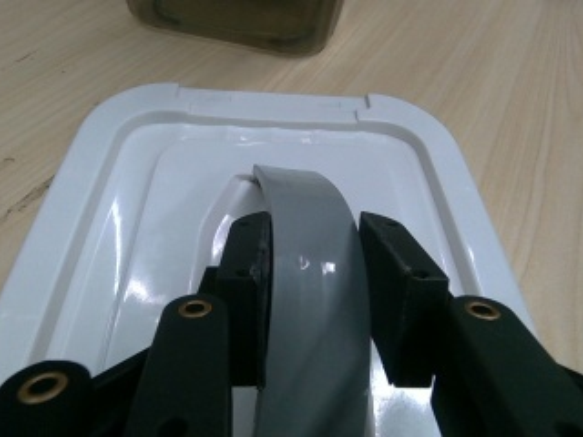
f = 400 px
Q1. The spot at pixel <152, 226> is how far from the camera in centimetres?
A1. 15.4 cm

Q2. Okay, the spot at pixel <61, 130> versus the spot at pixel <350, 20>: which one's closer to the camera?
A2. The spot at pixel <61, 130>

Q3. How far would I have to move to get from the spot at pixel <40, 122> to the spot at pixel <350, 20> in a straight line in centimetres?
A3. 19.9 cm

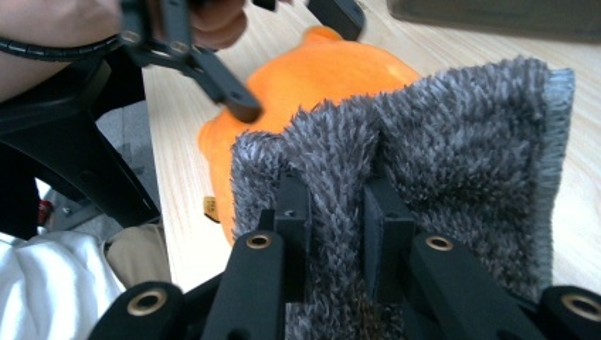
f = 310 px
Q4. The spot at pixel <211, 65> is how far from the camera in centimetres?
A4. 14.8 cm

Q5. Okay, the spot at pixel <366, 108> versus the spot at pixel <51, 68>: which one's closer to the camera?
A5. The spot at pixel <366, 108>

Q6. How far would I have to move to get from the spot at pixel <51, 68> to the spot at pixel <211, 65> in a straight line in centimetres?
A6. 23.9 cm

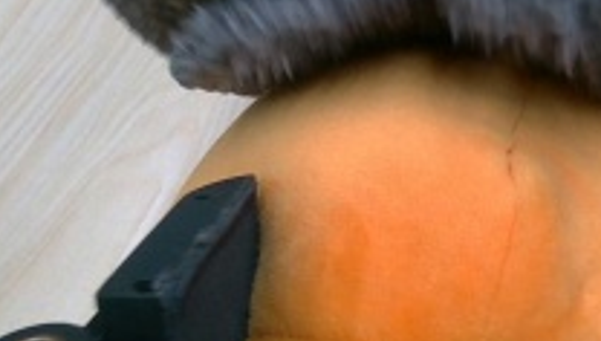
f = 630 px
Q7. The spot at pixel <455, 307> is how far from the camera in centimetres?
A7. 7.5 cm

Q8. Okay, the spot at pixel <507, 44> versus the spot at pixel <30, 105>: which one's closer to the camera?
A8. The spot at pixel <507, 44>

Q9. How far would I have to move to get from the spot at pixel <30, 105> to the spot at pixel <507, 44> in a straight line in centimetres?
A9. 22.7 cm

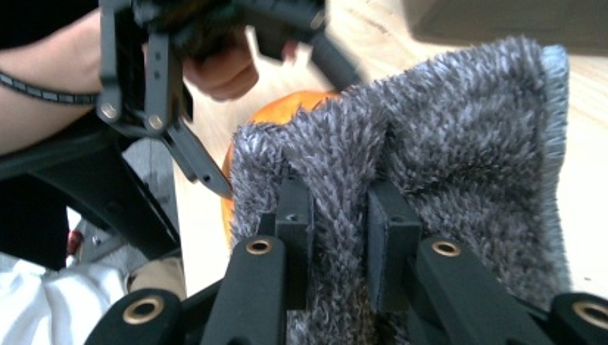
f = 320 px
Q10. The spot at pixel <55, 223> is how far from the camera in centimetres?
A10. 112.3 cm

Q11. Okay, the spot at pixel <236, 304> versus the spot at pixel <162, 232>: which one's closer to the camera?
A11. The spot at pixel <236, 304>

Q12. How far would I have to move to get from the spot at pixel <162, 232> to the spot at pixel <359, 37> in a straight line in centimetres?
A12. 40.5 cm

